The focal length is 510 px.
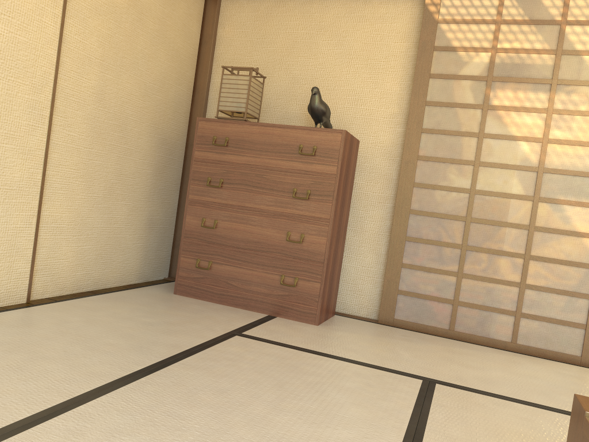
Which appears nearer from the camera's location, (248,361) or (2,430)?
(2,430)

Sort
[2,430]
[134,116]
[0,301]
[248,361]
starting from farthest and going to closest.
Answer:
[134,116] > [0,301] > [248,361] > [2,430]

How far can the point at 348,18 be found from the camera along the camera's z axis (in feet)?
12.0

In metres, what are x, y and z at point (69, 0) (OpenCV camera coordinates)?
(-1.21, -1.18, 2.74)

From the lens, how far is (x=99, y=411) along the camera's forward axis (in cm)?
156

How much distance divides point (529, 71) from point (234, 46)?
6.93ft

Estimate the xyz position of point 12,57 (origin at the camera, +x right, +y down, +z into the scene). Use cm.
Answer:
(-135, -78, 244)

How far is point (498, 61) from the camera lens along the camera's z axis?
3.23 m

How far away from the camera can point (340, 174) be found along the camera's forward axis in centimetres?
308

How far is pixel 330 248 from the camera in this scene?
3101 millimetres

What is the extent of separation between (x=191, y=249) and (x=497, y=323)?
2.02m

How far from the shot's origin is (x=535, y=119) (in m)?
3.15

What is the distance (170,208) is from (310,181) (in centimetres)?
134

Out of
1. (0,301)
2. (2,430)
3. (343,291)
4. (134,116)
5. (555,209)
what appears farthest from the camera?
(343,291)

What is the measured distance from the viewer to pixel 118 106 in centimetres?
322

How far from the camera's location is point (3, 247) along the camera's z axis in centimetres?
254

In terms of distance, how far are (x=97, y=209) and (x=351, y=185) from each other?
1.63 m

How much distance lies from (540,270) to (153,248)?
2646mm

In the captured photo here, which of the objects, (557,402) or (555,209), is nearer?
(557,402)

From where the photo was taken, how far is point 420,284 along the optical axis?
3362 mm

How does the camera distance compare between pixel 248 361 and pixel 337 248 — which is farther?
pixel 337 248

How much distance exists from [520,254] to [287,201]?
148cm

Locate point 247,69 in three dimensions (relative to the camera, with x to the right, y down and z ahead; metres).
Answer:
(-0.32, -1.03, 3.48)
